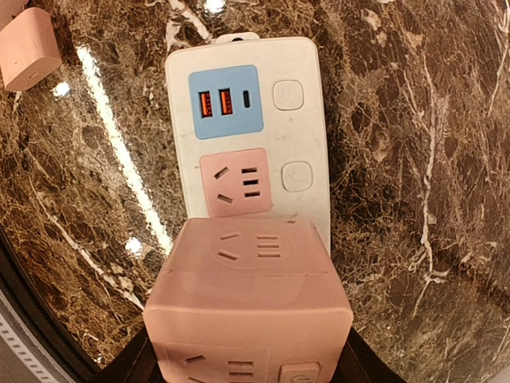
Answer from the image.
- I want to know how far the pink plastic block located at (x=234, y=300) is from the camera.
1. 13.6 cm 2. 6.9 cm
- 2
